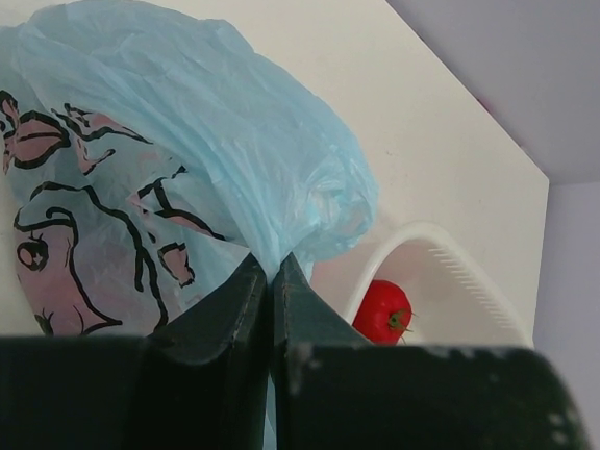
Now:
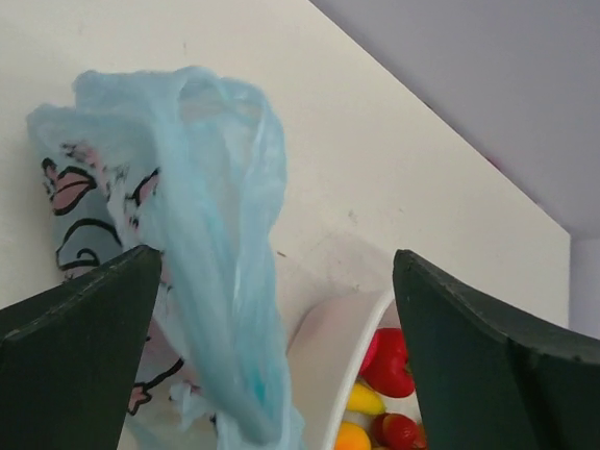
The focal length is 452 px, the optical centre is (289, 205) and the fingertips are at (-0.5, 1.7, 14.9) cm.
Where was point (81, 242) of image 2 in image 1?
[50, 201]
